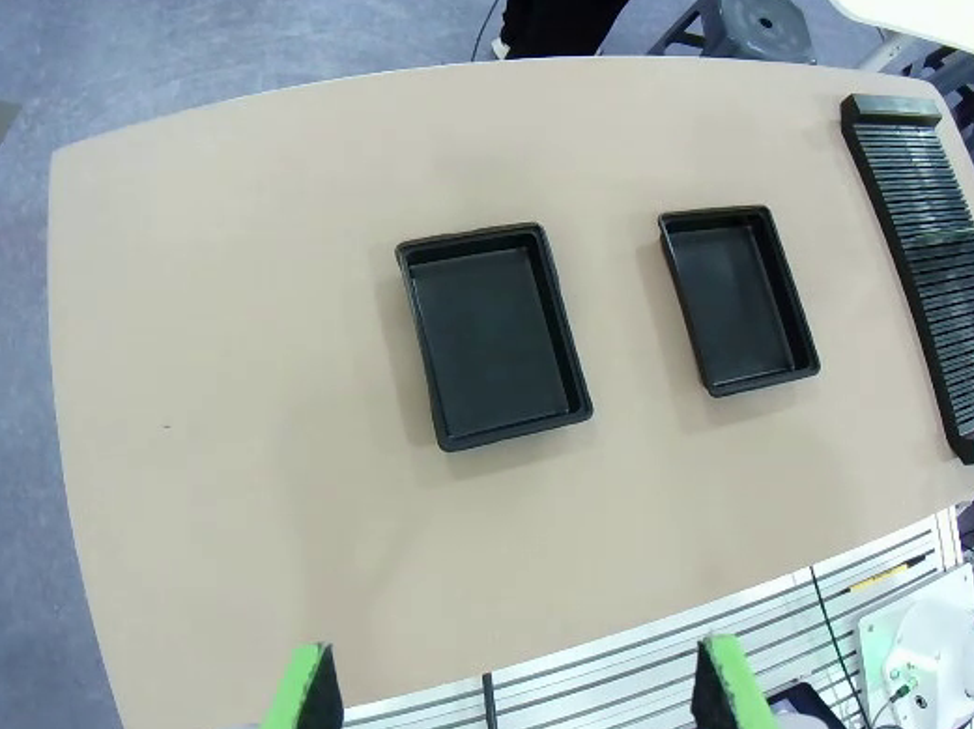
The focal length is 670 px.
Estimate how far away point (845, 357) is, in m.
0.688
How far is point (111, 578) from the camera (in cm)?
51.5
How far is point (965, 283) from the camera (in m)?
0.719
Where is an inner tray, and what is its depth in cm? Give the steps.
Location: (492, 328)
Edges: (469, 233), (517, 435)
Span in the image = √((517 − 469)² + (435 − 233)²) = 208 px
Actual span ≈ 18.9 cm
Depth = focal length × actual span ÷ span in the image = 670 × 18.9 ÷ 208 = 60.9 cm
